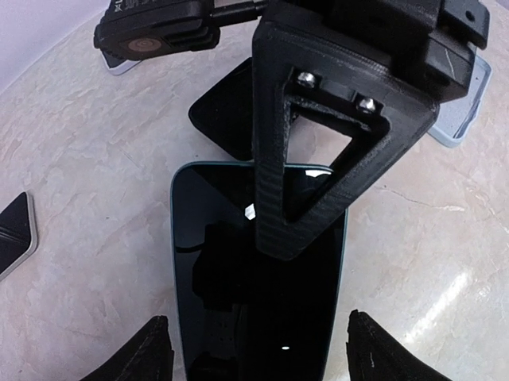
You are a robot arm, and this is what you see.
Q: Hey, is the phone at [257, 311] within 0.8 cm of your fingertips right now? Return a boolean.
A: false
